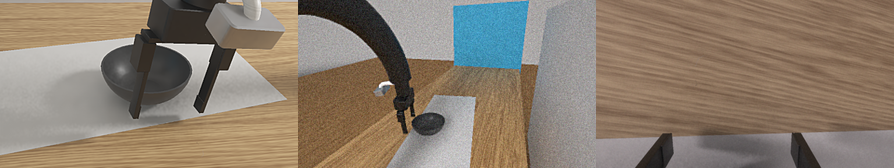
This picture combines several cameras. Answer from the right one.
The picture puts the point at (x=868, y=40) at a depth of nineteen centimetres.
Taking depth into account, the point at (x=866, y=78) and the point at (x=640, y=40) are twenty centimetres apart.
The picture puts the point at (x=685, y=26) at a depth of sixteen centimetres.
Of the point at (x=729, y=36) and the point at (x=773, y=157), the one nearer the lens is the point at (x=729, y=36).
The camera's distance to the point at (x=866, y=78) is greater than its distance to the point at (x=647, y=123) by three centimetres.
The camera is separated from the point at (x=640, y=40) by sixteen centimetres.
